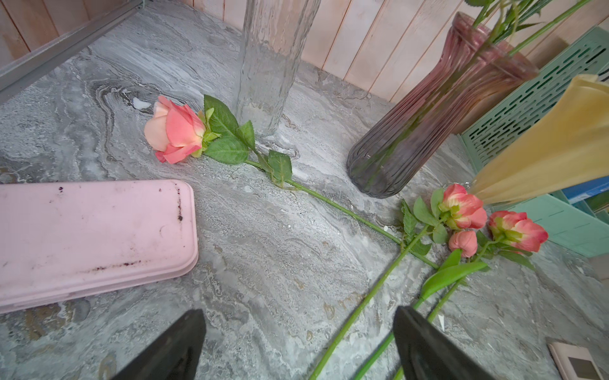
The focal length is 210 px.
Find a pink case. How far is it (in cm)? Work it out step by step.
Pixel: (92, 238)
Opposite edges: (95, 182), (99, 293)
Span in the image = sqrt((99 - 95)^2 + (293 - 182)^2) = 111 px
Actual span: about 9.0 cm
Depth = focal length * actual span / span in the image = 210 * 9.0 / 111 = 17.0 cm
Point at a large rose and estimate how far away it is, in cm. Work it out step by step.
Pixel: (174, 129)
Opposite edges: (164, 162), (184, 105)
Span in the image = sqrt((184 - 164)^2 + (162 - 105)^2) = 60 px
Actual span: about 6.7 cm
Depth = focal length * actual span / span in the image = 210 * 6.7 / 60 = 23.4 cm
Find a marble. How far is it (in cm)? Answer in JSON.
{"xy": [290, 264], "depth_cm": 24.7}
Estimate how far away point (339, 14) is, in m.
0.472
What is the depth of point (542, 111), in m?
0.437
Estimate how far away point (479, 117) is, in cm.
58.2
